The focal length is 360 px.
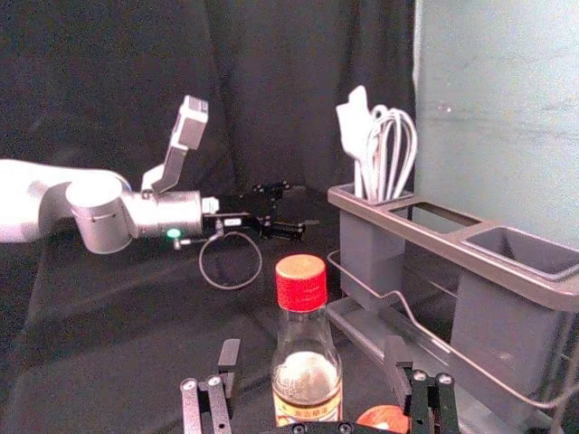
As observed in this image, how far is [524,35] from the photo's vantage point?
0.682 m

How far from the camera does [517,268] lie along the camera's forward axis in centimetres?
20.9

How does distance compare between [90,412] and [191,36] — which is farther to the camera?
[191,36]

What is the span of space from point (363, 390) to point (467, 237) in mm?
177

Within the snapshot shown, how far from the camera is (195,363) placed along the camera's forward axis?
37.2cm

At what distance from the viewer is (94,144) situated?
2.547 ft

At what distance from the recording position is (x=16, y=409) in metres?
0.329

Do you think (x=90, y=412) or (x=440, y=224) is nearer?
(x=90, y=412)

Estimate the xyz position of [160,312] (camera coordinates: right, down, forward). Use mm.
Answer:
(-164, 121, 455)

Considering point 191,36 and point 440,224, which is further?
point 440,224

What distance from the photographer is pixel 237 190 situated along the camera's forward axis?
937 mm

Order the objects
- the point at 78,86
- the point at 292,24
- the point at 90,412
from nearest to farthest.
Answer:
the point at 90,412
the point at 78,86
the point at 292,24

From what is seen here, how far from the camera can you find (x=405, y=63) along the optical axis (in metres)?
0.882

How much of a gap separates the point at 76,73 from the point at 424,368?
80.6cm

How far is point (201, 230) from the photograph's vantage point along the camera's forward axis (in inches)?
17.54

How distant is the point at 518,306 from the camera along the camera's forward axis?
218mm

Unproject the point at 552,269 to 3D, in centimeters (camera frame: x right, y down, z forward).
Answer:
(17.7, 3.5, 23.7)

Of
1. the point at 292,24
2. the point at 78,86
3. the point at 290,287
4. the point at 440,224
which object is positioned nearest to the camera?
the point at 290,287

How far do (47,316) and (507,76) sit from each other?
2.985 feet

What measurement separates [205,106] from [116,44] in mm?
495

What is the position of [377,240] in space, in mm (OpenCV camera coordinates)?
(85, 21, 341)

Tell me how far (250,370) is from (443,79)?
806 millimetres

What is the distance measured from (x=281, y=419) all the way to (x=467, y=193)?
797mm
